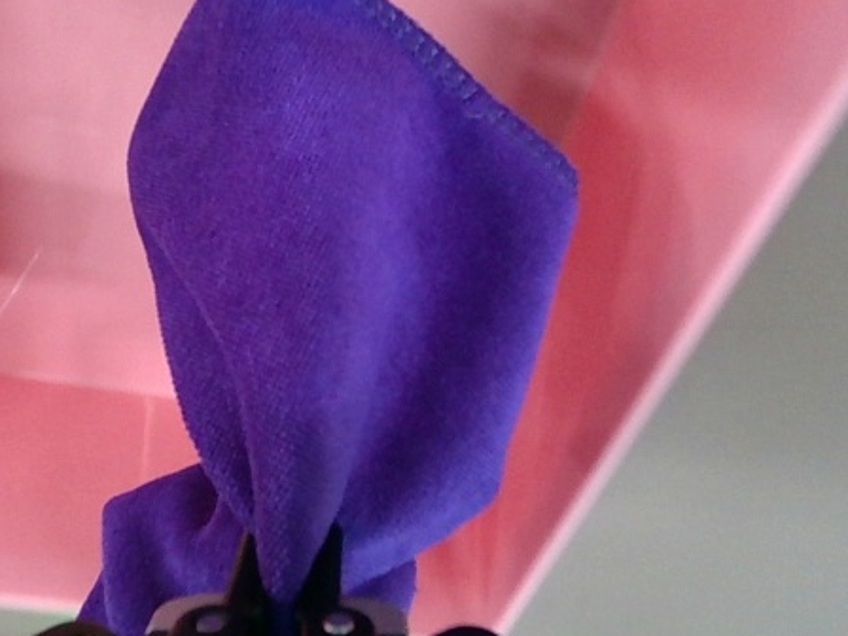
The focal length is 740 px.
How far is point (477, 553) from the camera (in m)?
0.273
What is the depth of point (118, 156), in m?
0.256
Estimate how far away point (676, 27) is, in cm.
18.8
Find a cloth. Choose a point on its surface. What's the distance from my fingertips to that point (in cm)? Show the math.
Where the fingertips would meet: at (297, 568), depth: about 16.4 cm
Cloth: at (341, 300), depth: about 14.8 cm
Ahead = object depth - fingertip depth = 14.8 - 16.4 = -1.6 cm
Right of the fingertips: about 1.0 cm
Down from the fingertips: about -6.0 cm
Distance = sqrt(ahead^2 + right^2 + down^2) = sqrt((-1.6)^2 + 1.0^2 + (-6.0)^2) = 6.3 cm
